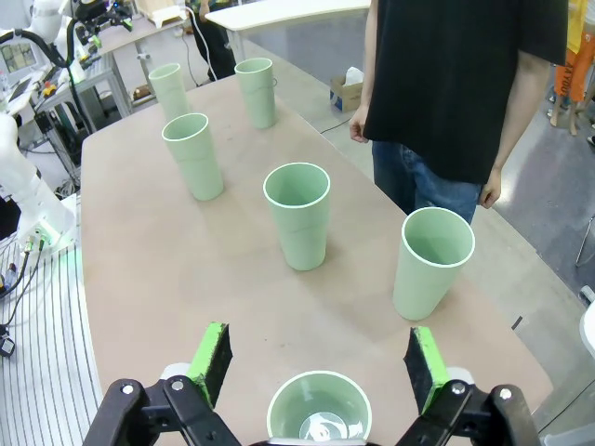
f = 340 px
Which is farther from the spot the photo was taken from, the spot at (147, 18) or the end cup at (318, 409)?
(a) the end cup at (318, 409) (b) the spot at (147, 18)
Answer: b
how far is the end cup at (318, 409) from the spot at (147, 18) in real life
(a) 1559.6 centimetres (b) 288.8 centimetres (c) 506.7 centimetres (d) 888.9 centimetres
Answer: b
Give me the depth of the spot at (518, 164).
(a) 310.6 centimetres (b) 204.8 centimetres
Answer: b
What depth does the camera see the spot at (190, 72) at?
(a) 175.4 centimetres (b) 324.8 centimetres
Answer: b
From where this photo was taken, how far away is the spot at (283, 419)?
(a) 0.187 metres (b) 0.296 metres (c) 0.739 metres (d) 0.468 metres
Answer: b
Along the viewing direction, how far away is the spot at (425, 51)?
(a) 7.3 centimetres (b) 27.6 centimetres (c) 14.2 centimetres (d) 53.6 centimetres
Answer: d
